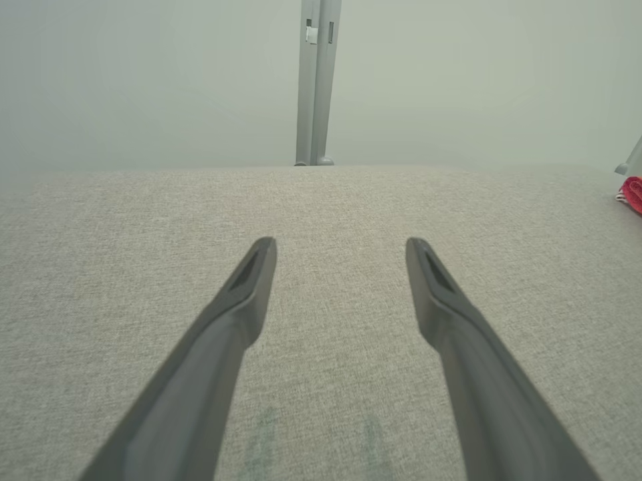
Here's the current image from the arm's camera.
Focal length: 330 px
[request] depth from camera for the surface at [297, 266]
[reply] About 230 mm.
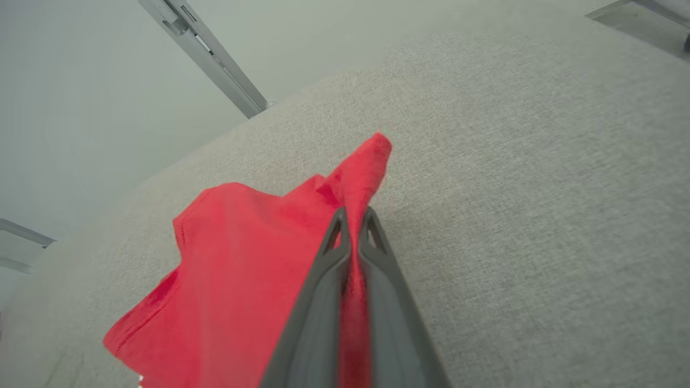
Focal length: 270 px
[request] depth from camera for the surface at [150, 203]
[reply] About 361 mm.
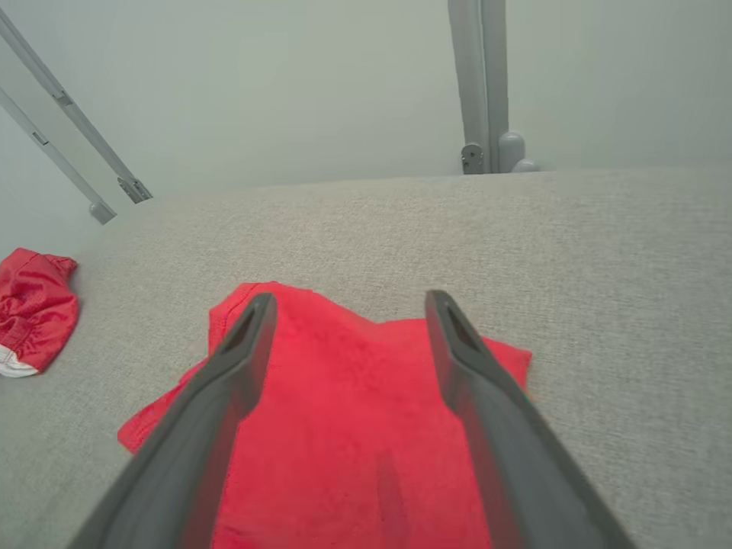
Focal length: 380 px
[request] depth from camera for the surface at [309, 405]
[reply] About 202 mm.
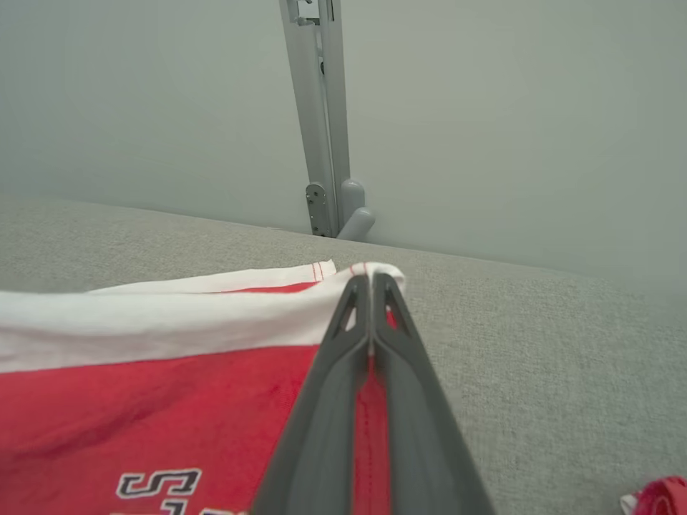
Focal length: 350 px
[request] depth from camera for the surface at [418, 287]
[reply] About 267 mm.
